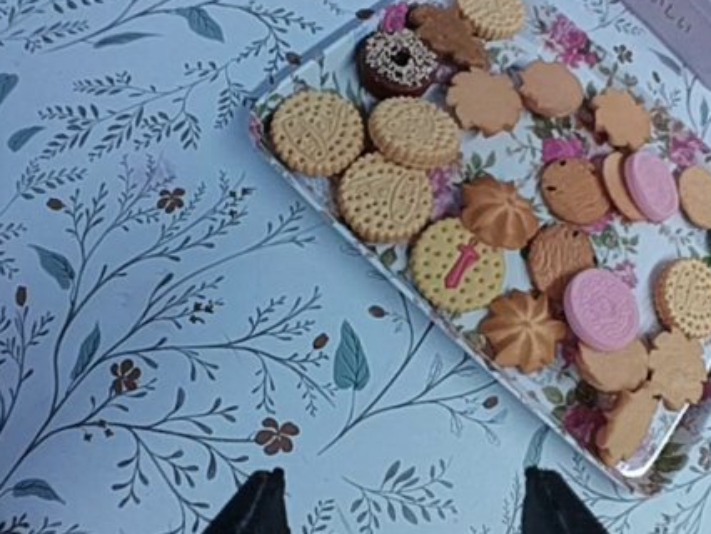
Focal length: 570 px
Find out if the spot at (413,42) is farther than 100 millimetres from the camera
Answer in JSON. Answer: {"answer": true}
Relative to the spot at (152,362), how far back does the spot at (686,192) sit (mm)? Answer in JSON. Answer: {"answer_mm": 54}
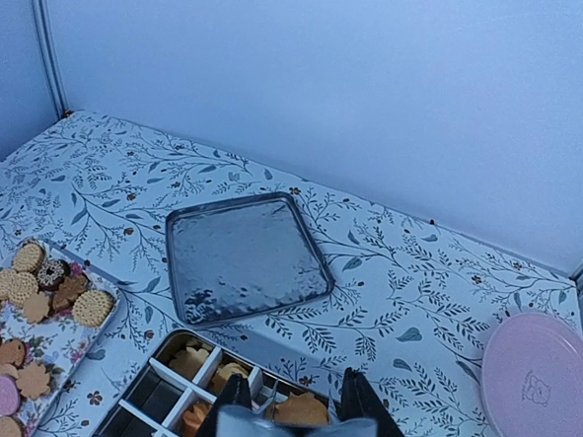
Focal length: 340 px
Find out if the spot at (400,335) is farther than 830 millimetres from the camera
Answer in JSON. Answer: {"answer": false}
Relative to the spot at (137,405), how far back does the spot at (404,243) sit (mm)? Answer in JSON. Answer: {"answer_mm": 195}
